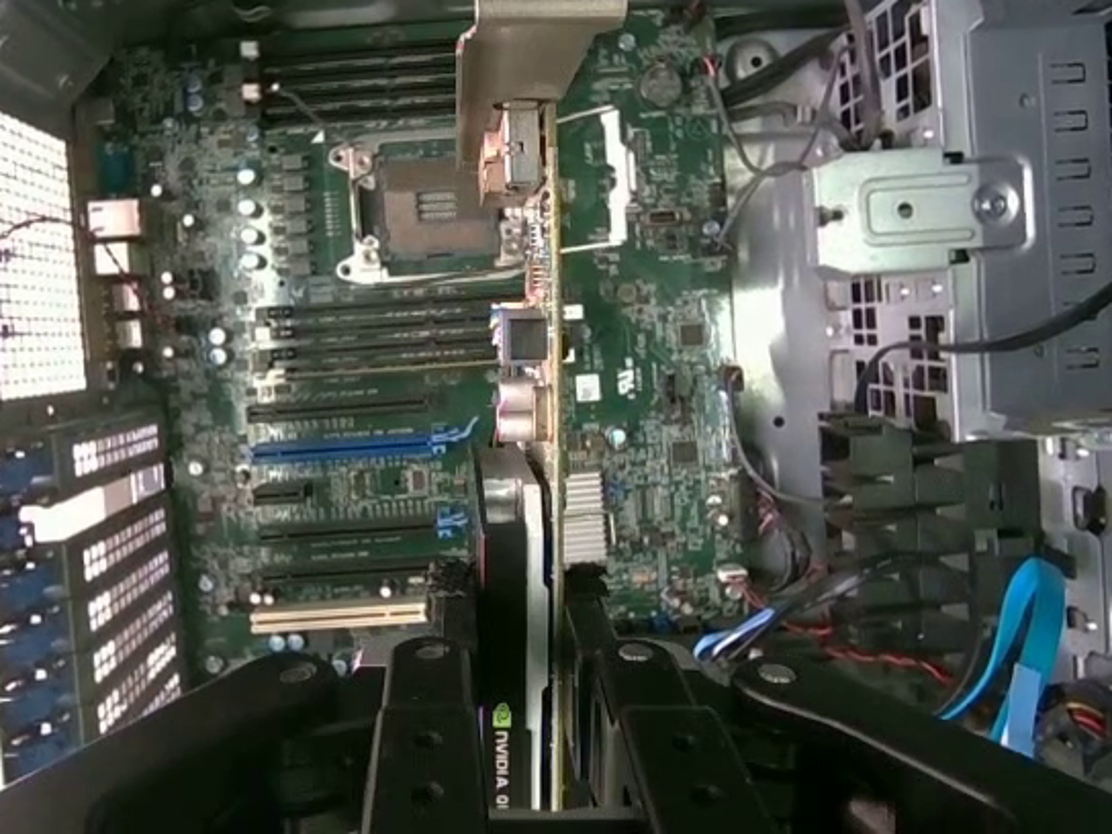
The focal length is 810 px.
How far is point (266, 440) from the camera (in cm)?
40.1
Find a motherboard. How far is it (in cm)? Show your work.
Pixel: (334, 321)
Edge pixels: (133, 362), (729, 325)
Size in pixels = sqrt((729 - 133)**2 + (362 - 325)**2) = 597 px
Actual size ~ 29.5 cm
Depth = focal length * actual size / size in pixels = 810 * 29.5 / 597 = 40.0 cm
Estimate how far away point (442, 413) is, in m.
0.400
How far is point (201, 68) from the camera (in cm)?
39.7
